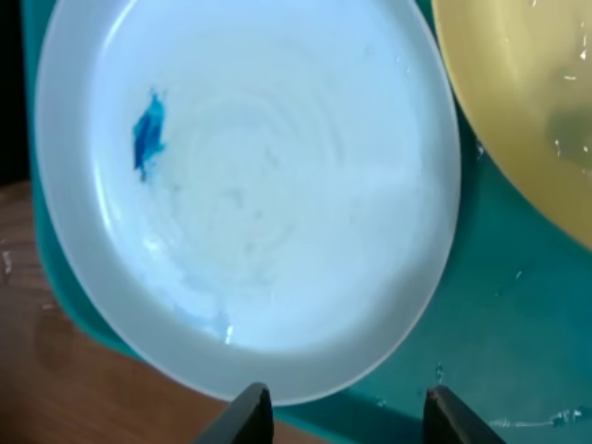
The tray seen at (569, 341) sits 0.086 meters from the gripper's fingertips.
